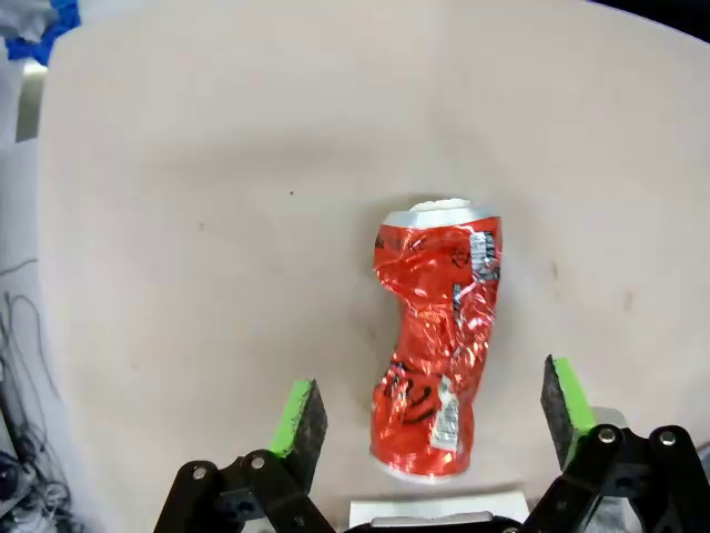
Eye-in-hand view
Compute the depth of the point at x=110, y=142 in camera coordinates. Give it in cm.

It's 20.1 centimetres away.

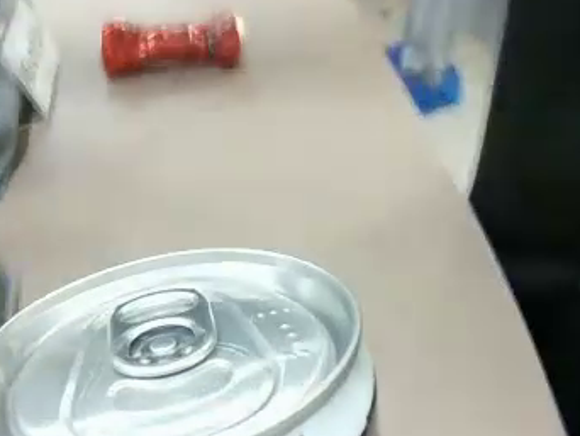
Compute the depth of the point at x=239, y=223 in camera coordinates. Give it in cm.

It's 41.8 centimetres away.

